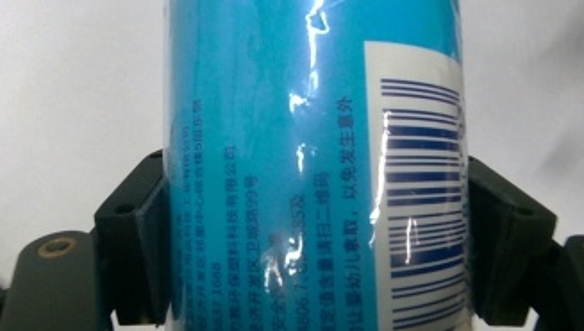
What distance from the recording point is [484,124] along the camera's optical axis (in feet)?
0.780

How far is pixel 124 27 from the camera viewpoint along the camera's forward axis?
23.2 centimetres

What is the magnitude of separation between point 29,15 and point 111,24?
49 mm

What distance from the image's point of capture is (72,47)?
8.99 inches

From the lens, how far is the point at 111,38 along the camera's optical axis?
231mm

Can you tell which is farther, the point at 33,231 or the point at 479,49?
the point at 479,49

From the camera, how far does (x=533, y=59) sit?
0.246 metres

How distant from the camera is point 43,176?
0.714ft

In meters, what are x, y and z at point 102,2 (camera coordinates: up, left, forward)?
(0.097, 0.114, 0.233)

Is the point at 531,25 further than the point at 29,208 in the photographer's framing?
Yes

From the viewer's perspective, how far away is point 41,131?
22.1 cm

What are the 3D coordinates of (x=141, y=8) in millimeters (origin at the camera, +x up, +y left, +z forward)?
(94, 90, 234)

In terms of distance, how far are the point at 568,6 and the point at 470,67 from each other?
78 millimetres

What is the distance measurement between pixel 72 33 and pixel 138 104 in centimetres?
5.9

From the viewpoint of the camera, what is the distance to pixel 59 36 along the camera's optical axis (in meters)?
0.229

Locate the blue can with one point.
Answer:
(306, 190)

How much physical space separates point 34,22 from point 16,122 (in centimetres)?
6.1

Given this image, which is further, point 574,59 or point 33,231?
point 574,59
